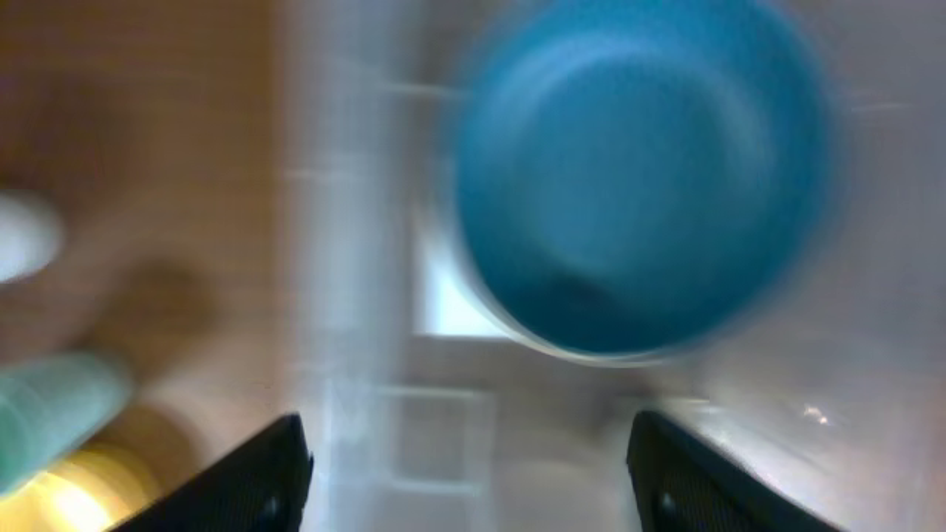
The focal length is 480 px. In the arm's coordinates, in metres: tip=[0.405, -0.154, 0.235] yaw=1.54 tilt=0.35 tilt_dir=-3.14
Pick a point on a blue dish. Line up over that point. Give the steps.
Blue dish: pixel (642, 132)
Spot straight below the gripper: (476, 289)
Offset right in the picture ≈ 0.101 m
Offset up in the picture ≈ 0.096 m
Picture right, in the arm's axes = (cos(yaw), sin(yaw)) = (cos(1.54), sin(1.54)) = (0.031, 1.000)
Picture up, in the arm's axes = (-sin(yaw), cos(yaw)) = (-1.000, 0.031)
Move = offset right * picture right + offset up * picture up = 0.101 * (0.031, 1.000) + 0.096 * (-1.000, 0.031) = (-0.093, 0.104) m
New position = tip + move = (0.405, -0.154) + (-0.093, 0.104) = (0.312, -0.050) m
Length of the move = sqrt((-0.093)^2 + 0.104^2) = 0.140 m
Lined up already (within 0.02 m)? 0.140 >= 0.02, so no
